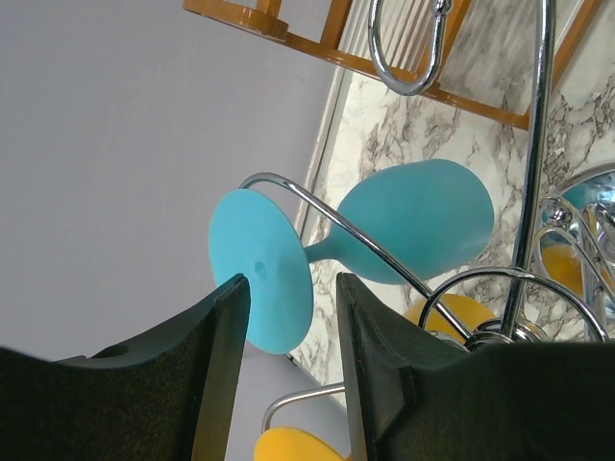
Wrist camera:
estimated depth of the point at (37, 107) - 37 cm.
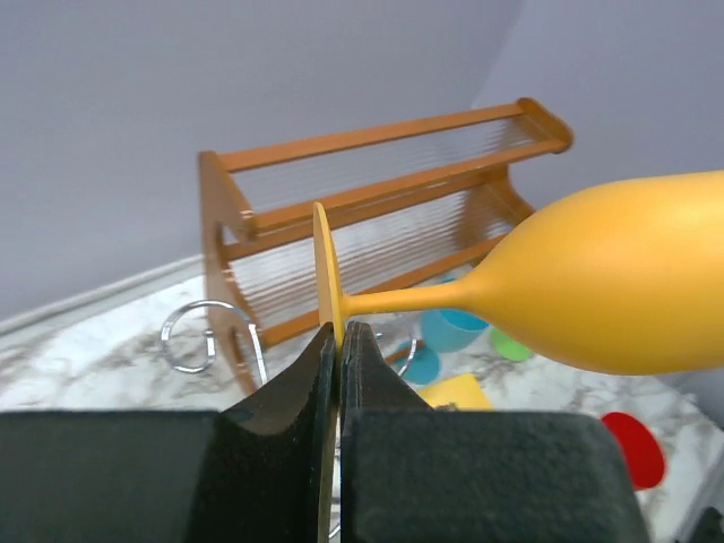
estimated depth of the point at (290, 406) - 8 cm.
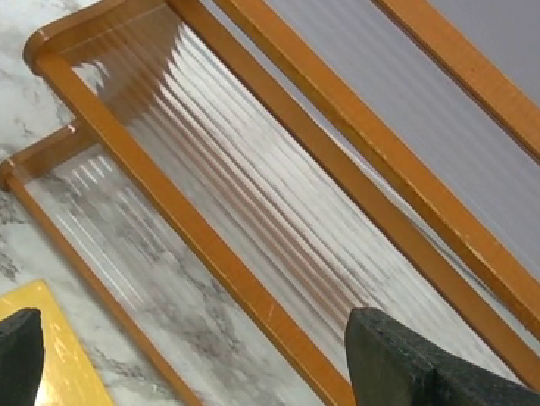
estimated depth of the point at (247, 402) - 49 cm.
